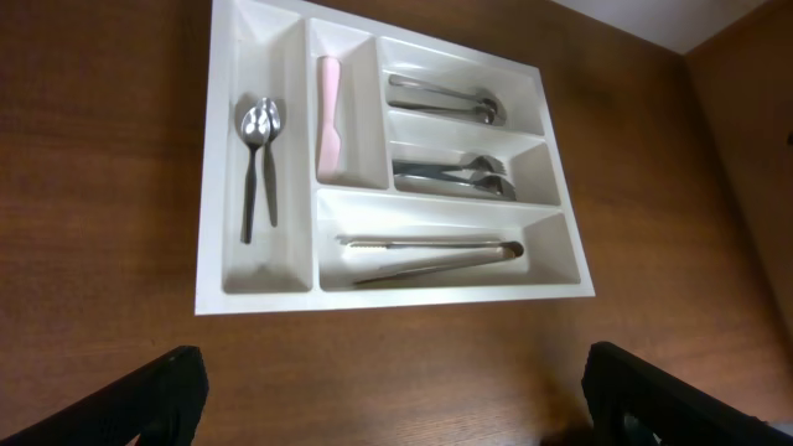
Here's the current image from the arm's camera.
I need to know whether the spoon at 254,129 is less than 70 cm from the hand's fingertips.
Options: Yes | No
Yes

